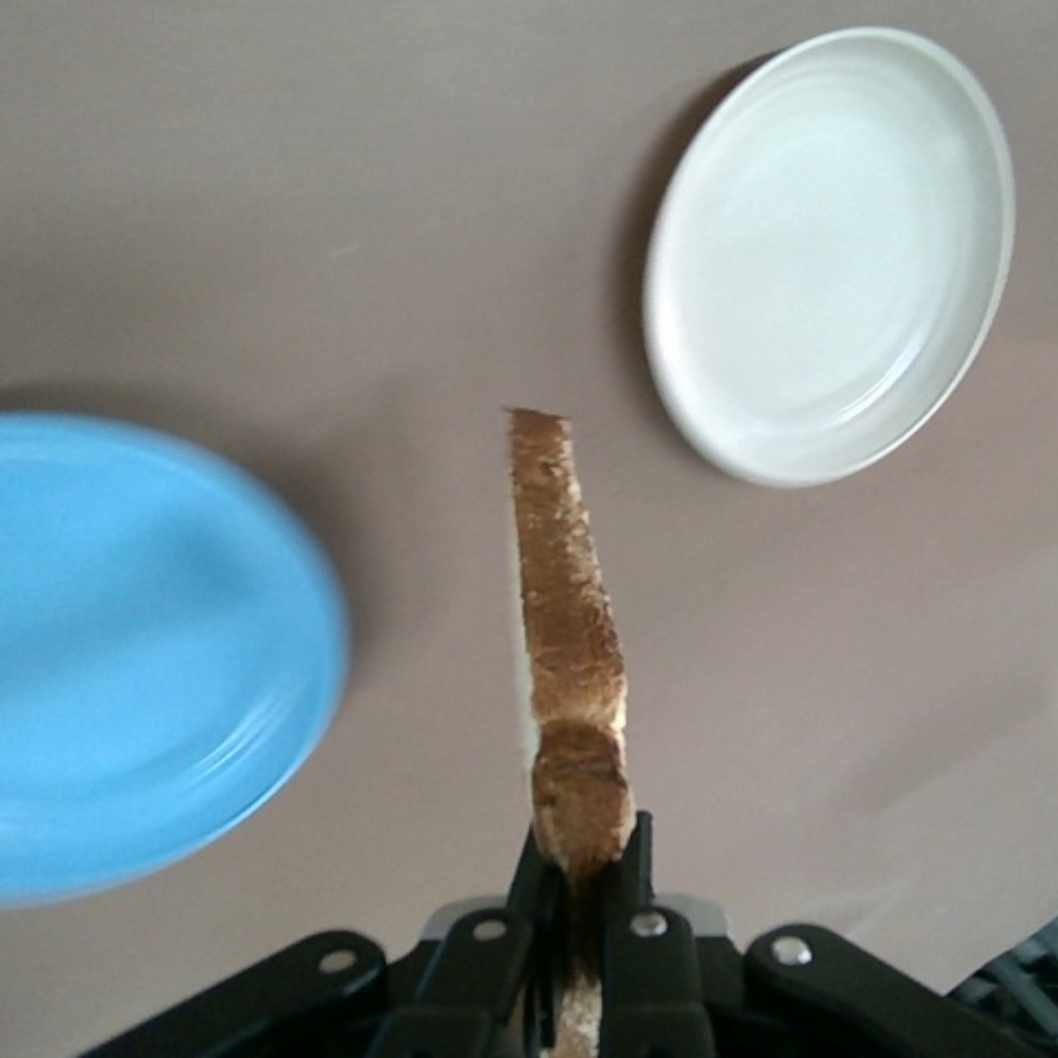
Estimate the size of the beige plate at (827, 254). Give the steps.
True span ≈ 20.3 cm
Edge pixels: (723, 468), (935, 44)
Span in the image = √((935 − 723)² + (468 − 44)²) = 474 px
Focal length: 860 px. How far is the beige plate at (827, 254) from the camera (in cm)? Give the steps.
Depth = focal length × true span / span in the image = 860 × 20.3 / 474 = 36.8 cm
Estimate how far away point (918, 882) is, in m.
0.710
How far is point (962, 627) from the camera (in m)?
0.585
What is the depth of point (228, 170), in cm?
28.7
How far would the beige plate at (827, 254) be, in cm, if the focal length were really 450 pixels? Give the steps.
Depth = focal length × true span / span in the image = 450 × 20.3 / 474 = 19.3 cm
